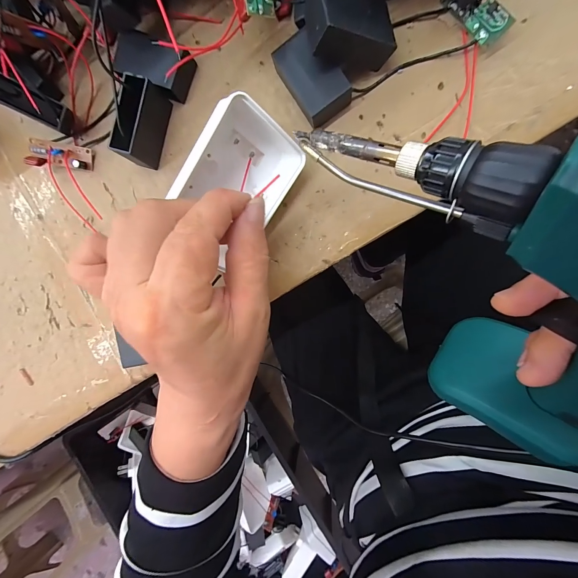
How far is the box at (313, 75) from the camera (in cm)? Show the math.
Endpoints: (287, 40), (337, 114)
Physical span: about 5.6 cm
Span in pixels = sqrt((337 - 287)^2 + (114 - 40)^2) = 89 px
Focal length: about 280 px
Depth = focal length * physical span / span in pixels = 280 * 5.6 / 89 = 17.6 cm
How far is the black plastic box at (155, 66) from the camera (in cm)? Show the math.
Endpoints: (116, 44), (192, 82)
Physical span: about 5.8 cm
Span in pixels = sqrt((192 - 116)^2 + (82 - 44)^2) = 85 px
Depth = focal length * physical span / span in pixels = 280 * 5.8 / 85 = 19.1 cm
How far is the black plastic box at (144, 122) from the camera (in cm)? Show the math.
Endpoints: (149, 81), (130, 161)
Physical span: about 5.6 cm
Span in pixels = sqrt((149 - 130)^2 + (161 - 81)^2) = 82 px
Depth = focal length * physical span / span in pixels = 280 * 5.6 / 82 = 19.1 cm
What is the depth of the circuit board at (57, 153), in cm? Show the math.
Endpoints: (24, 159), (94, 165)
Physical span: about 5.2 cm
Span in pixels = sqrt((94 - 24)^2 + (165 - 159)^2) = 70 px
Depth = focal length * physical span / span in pixels = 280 * 5.2 / 70 = 20.8 cm
